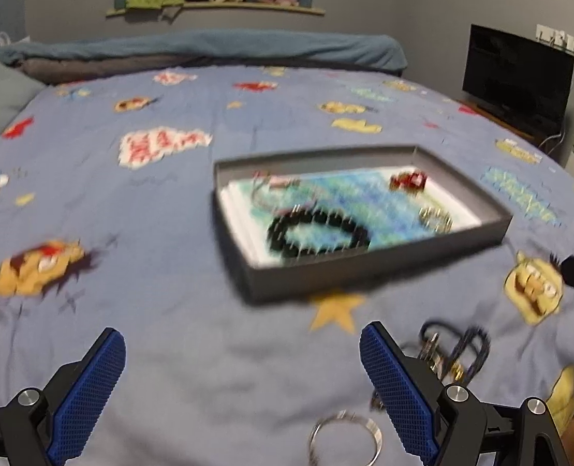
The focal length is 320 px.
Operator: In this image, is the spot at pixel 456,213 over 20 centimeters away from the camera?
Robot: Yes.
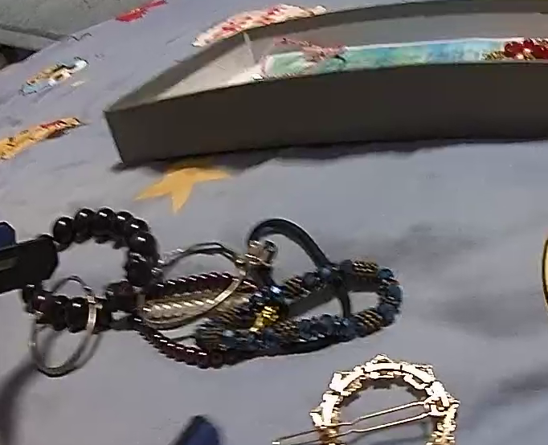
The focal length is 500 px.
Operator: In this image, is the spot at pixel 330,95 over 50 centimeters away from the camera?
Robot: No.
